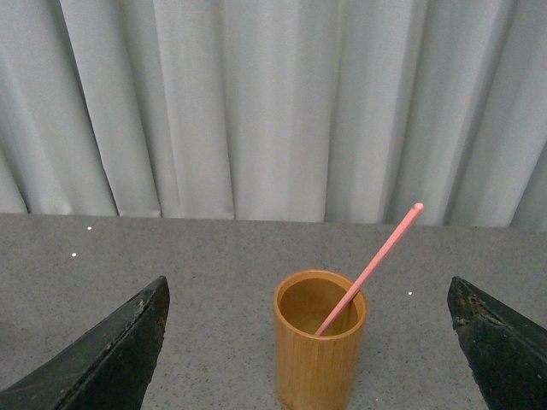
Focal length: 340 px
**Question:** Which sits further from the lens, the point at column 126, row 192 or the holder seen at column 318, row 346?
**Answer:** The point at column 126, row 192

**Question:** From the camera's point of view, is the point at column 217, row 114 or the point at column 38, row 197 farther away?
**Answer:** The point at column 38, row 197

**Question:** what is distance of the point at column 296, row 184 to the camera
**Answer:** 60.4 cm

